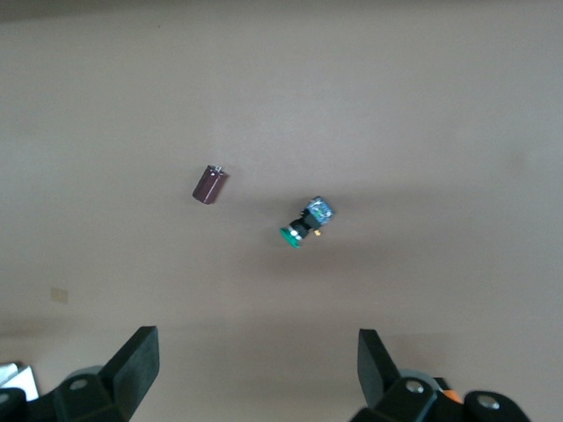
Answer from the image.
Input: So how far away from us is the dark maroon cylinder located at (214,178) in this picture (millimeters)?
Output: The estimated depth of the dark maroon cylinder located at (214,178) from the camera is 487 mm.
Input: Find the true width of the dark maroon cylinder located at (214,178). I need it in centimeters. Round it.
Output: To fit around the dark maroon cylinder located at (214,178), the fingers should spread 3 cm.
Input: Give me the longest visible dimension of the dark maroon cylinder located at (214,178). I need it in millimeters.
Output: Measured end to end, the dark maroon cylinder located at (214,178) is approximately 56 mm.
